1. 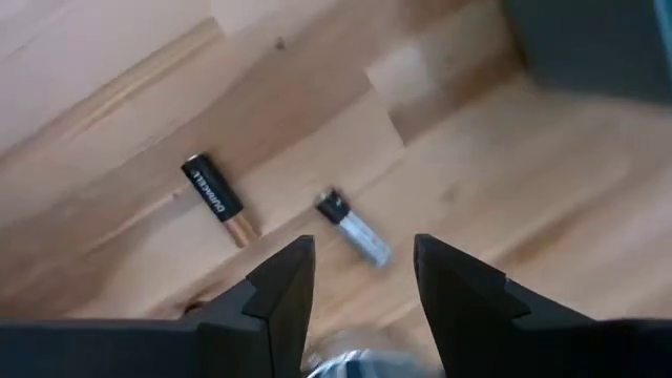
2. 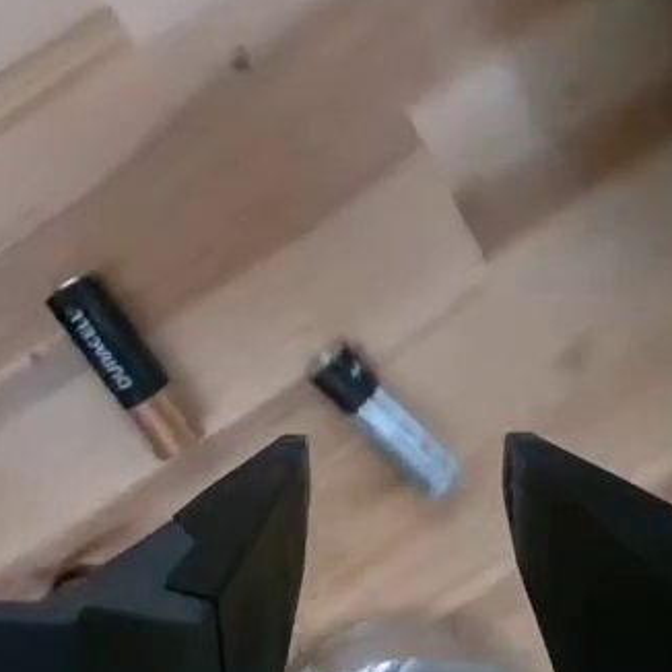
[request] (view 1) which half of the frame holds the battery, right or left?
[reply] left
